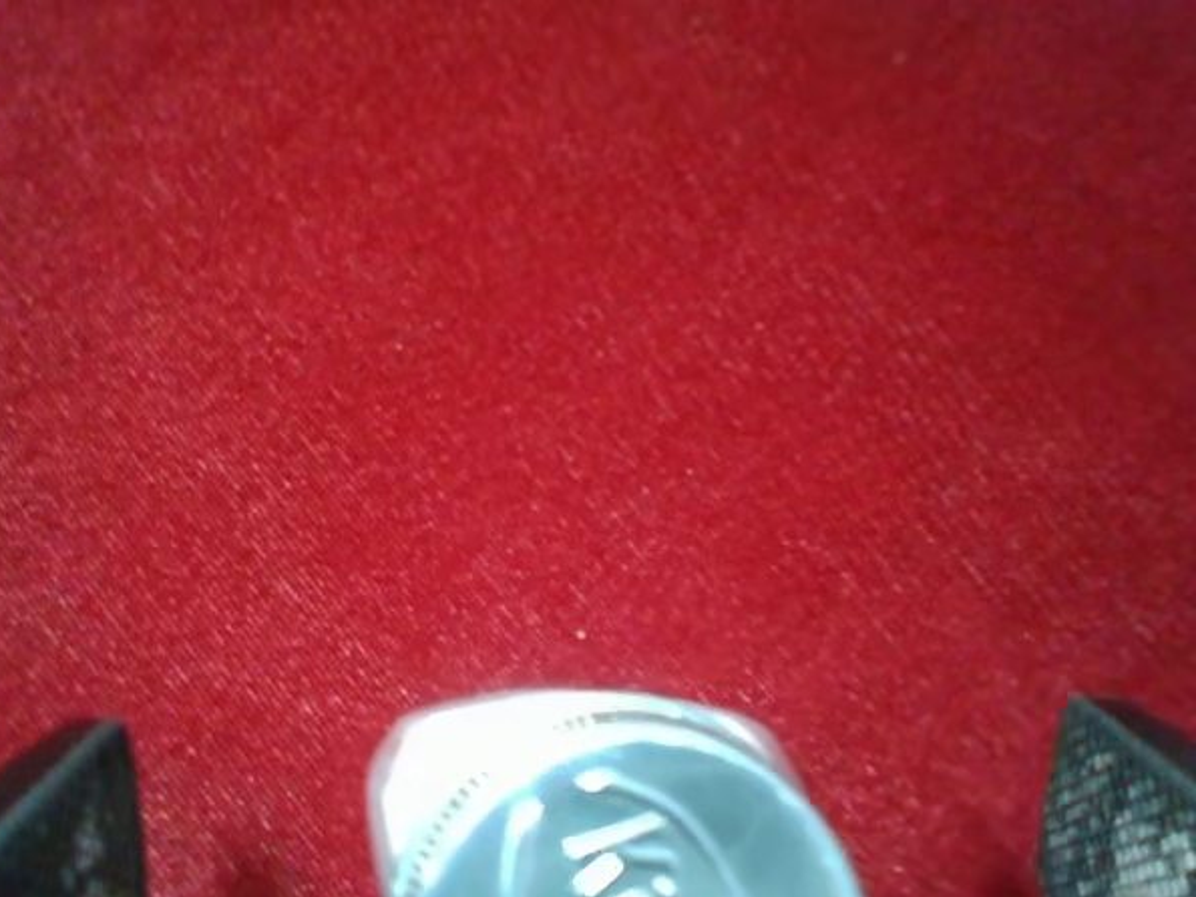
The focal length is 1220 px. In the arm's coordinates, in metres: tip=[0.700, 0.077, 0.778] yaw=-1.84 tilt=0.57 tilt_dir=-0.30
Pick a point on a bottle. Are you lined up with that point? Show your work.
Bottle: pixel (604, 833)
Where the gripper would land: (582, 790)
Error right in the image ≈ -0.002 m
Error up in the image ≈ 0.000 m
Image right, in the arm's axes = (cos(yaw), sin(yaw)) = (cos(-1.84), sin(-1.84)) = (-0.266, -0.964)
Image up, in the arm's axes = (-sin(yaw), cos(yaw)) = (0.964, -0.266)
Move = error right × image right + error up × image up = -0.002 × (-0.266, -0.964) + 0.000 × (0.964, -0.266) = (0.001, 0.002) m
New position = tip + move = (0.700, 0.077) + (0.001, 0.002) = (0.701, 0.079) m
Length of the move = √(0.001² + 0.002²) = 0.002 m
Lined up (within 0.02 m)? 0.002 < 0.02, so yes
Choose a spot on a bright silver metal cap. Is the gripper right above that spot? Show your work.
Bright silver metal cap: pixel (654, 885)
Where the gripper would land: (582, 790)
Error right in the image ≈ 0.002 m
Error up in the image ≈ -0.003 m
Image right, in the arm's axes = (cos(yaw), sin(yaw)) = (cos(-1.84), sin(-1.84)) = (-0.266, -0.964)
Image up, in the arm's axes = (-sin(yaw), cos(yaw)) = (0.964, -0.266)
Move = error right × image right + error up × image up = 0.002 × (-0.266, -0.964) + (-0.003) × (0.964, -0.266) = (-0.003, -0.001) m
New position = tip + move = (0.700, 0.077) + (-0.003, -0.001) = (0.697, 0.076) m
Length of the move = √((-0.003)² + (-0.001)²) = 0.003 m
Lined up (within 0.02 m)? 0.003 < 0.02, so yes
